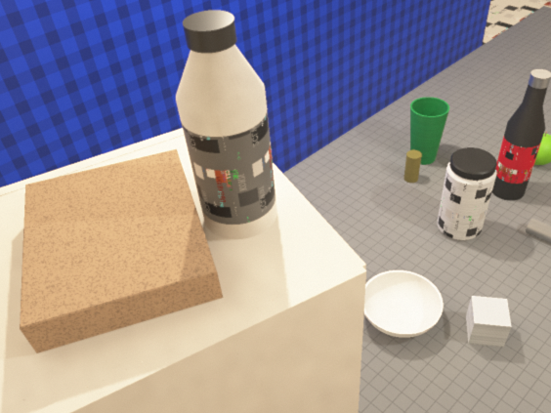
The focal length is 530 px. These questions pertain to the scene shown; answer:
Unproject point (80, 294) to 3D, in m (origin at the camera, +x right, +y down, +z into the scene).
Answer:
(-0.119, 0.054, 0.326)

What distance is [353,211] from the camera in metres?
0.945

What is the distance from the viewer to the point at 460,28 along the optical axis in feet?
5.350

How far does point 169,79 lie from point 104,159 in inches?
20.95

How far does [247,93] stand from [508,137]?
68.0cm

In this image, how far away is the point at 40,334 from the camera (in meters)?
0.318

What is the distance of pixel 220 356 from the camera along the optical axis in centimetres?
33.2

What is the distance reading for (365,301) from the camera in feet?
2.508

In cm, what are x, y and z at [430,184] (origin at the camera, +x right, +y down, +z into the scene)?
(29.2, -4.2, 98.5)

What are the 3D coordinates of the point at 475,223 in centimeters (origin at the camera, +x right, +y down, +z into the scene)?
(32.3, 2.7, 83.8)

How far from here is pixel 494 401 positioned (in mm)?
651

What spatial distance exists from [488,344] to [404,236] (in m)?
0.236

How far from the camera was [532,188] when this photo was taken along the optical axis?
952 mm

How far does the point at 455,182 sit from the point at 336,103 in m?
0.616

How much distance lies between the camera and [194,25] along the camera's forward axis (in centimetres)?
30.8

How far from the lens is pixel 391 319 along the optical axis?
2.478 ft
